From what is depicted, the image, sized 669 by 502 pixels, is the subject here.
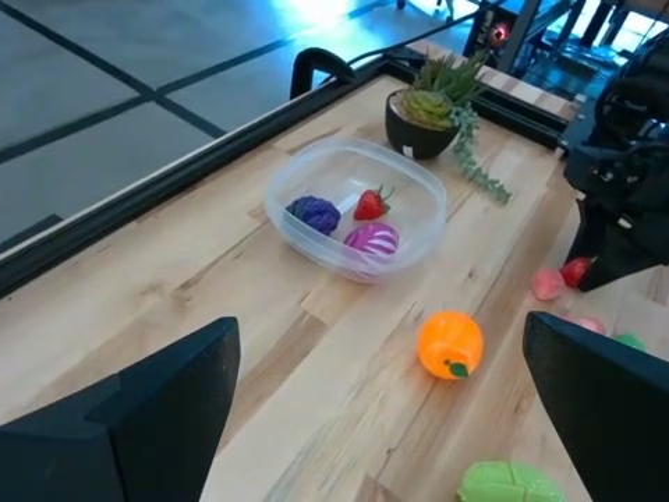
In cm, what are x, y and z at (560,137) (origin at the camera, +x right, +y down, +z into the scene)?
(33.5, -16.8, 66.2)

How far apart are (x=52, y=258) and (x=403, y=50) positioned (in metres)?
0.64

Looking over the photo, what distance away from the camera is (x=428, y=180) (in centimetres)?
49.2

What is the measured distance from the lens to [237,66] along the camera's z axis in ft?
7.97

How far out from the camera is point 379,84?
730 millimetres

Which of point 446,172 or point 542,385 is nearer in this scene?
point 542,385

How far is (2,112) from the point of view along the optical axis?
74.11 inches

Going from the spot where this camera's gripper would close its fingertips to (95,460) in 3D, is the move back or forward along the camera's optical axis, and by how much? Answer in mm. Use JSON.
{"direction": "back", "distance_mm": 54}

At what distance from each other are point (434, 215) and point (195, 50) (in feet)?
7.98

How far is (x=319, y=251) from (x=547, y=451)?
246mm

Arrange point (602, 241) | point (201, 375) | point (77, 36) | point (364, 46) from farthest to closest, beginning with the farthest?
point (364, 46) → point (77, 36) → point (602, 241) → point (201, 375)

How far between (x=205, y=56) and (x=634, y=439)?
8.912ft

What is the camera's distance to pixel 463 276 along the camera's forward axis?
46.7 cm

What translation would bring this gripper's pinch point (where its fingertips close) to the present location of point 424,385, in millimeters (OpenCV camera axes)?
(64, 92, 266)

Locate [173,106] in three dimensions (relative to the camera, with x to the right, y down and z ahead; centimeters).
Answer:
(-74.0, -66.3, 208.3)

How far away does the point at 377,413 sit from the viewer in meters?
0.35

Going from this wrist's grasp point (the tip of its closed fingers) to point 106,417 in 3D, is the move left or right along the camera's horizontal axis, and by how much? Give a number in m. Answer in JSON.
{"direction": "left", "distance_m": 0.042}

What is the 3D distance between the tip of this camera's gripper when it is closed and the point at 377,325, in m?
0.30

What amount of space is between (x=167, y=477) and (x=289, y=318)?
32.9 centimetres

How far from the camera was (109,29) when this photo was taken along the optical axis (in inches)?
98.38

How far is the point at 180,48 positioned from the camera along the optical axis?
8.134 feet

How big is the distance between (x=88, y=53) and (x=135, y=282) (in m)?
2.42

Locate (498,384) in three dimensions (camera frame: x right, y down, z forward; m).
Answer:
(0.141, 0.115, 0.385)

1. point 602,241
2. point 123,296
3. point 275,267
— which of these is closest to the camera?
point 123,296

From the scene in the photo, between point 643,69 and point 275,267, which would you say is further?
point 643,69

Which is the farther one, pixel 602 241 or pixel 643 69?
pixel 643 69

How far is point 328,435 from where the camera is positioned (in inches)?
13.16
